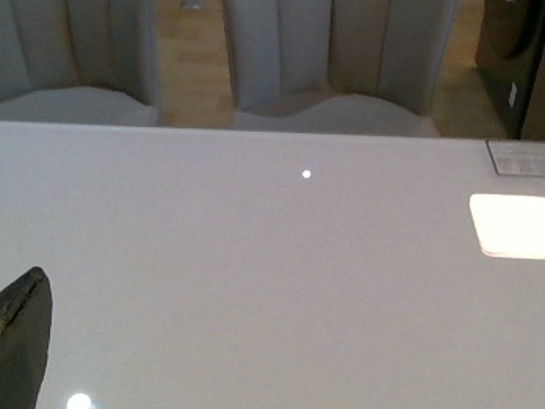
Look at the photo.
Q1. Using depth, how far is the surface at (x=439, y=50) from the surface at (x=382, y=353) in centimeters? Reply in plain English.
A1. About 80.5 centimeters apart.

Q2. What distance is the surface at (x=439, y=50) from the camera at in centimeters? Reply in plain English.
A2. About 117.4 centimeters.

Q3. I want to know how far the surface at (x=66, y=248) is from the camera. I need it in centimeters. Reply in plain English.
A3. Roughly 62.0 centimeters.

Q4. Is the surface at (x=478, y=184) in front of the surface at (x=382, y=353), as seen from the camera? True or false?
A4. False.

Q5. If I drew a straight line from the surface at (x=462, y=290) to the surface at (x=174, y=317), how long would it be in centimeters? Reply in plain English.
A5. Around 26.2 centimeters, point to point.

